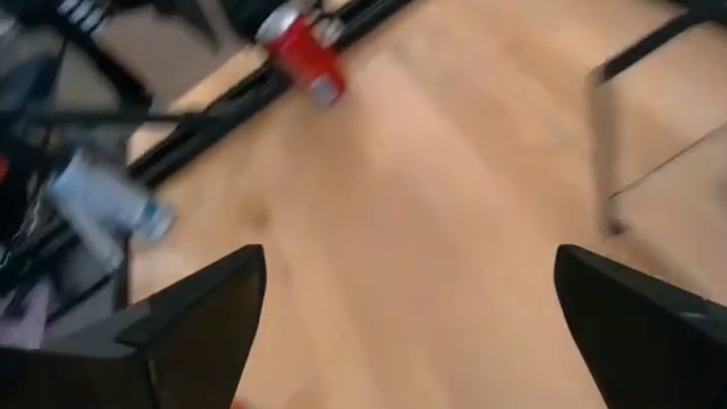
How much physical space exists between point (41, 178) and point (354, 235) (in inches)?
15.67

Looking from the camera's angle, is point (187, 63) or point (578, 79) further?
point (187, 63)

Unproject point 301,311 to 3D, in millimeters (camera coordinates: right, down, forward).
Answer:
(-62, 108, 437)

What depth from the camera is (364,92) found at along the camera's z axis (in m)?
0.556

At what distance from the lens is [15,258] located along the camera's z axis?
2.359ft

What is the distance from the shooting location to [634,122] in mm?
369

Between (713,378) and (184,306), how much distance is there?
3.31 inches

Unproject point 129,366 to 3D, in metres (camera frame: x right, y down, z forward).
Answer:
(-0.030, 0.021, 0.056)

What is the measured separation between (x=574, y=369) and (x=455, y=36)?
0.402 metres

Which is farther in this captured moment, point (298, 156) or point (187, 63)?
point (187, 63)

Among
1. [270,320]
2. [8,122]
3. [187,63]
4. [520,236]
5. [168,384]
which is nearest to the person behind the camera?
[168,384]

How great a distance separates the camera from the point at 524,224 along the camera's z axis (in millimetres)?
372

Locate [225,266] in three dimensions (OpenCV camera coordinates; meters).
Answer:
(-0.028, 0.013, 0.089)

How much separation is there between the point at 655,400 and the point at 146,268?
62.5 cm

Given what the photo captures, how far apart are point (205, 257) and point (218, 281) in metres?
0.496

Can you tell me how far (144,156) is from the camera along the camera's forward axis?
70.3 centimetres

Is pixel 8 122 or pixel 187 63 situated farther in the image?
pixel 187 63

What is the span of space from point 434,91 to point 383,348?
29.5cm

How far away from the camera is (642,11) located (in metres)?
0.419

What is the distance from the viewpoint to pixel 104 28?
5.378 ft

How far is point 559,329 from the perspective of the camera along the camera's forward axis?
0.320 m

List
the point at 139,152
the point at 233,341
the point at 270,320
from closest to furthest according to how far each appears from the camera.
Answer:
the point at 233,341 < the point at 270,320 < the point at 139,152

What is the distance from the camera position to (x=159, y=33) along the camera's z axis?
170.3cm
